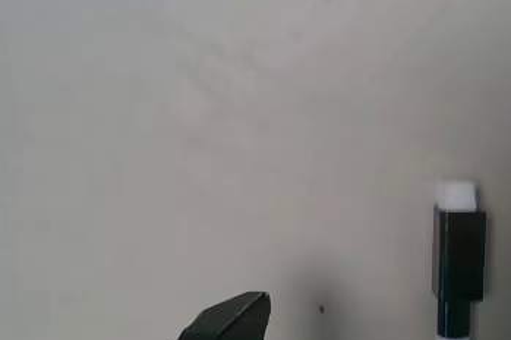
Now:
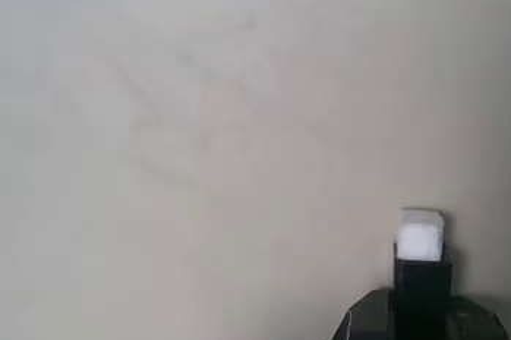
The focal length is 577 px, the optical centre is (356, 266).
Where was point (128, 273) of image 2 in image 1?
[198, 242]
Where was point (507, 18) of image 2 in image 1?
[492, 15]
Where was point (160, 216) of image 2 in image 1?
[226, 190]
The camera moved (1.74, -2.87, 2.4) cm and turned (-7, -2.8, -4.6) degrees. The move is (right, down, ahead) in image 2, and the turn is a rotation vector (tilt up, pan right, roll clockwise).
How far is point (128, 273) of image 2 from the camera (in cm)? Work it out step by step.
Same point in image 1: (198, 242)
Lens distortion: small
Without the rotation = (198, 242) rotated by (7, 2.8, 4.6) degrees = (231, 160)
Shift in y = 160 - 273 = -113 px
Pixels from centre = 160 - 266 = -106 px
Depth = (focal length * move down - pixels from centre * move ahead) / shift = (577 * (-2.87) - (-106) * 2.4) / (-113) = (-1655.99 - (-254.4)) / (-113) = -1401.59 / (-113) = 12.4 cm
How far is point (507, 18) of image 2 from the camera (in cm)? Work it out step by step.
Same point in image 1: (492, 15)
Lens distortion: small
Without the rotation = (492, 15) rotated by (7, 2.8, 4.6) degrees = (556, -64)
Shift in y = -64 - 18 = -82 px
Pixels from centre = -64 - 266 = -330 px
Depth = (focal length * move down - pixels from centre * move ahead) / shift = (577 * (-2.87) - (-330) * 2.4) / (-82) = (-1655.99 - (-792)) / (-82) = -863.99 / (-82) = 10.5 cm
